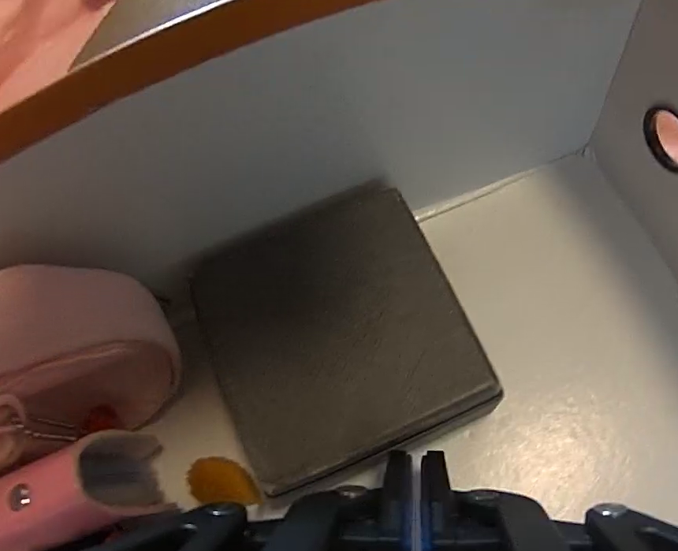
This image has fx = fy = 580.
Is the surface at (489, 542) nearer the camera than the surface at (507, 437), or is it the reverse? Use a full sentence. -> Comparing how far the surface at (489, 542) and the surface at (507, 437) are from the camera, the nearer is the surface at (489, 542).
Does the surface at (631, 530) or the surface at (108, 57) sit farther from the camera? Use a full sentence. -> Checking the surface at (631, 530) against the surface at (108, 57), the farther from the camera turns out to be the surface at (108, 57).
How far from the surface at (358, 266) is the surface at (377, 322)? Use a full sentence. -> Measured point to point, the surface at (377, 322) and the surface at (358, 266) are 1.9 centimeters apart.
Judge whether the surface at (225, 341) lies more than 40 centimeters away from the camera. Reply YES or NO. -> NO
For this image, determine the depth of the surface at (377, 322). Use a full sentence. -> The range from the camera to the surface at (377, 322) is 17.6 centimeters.
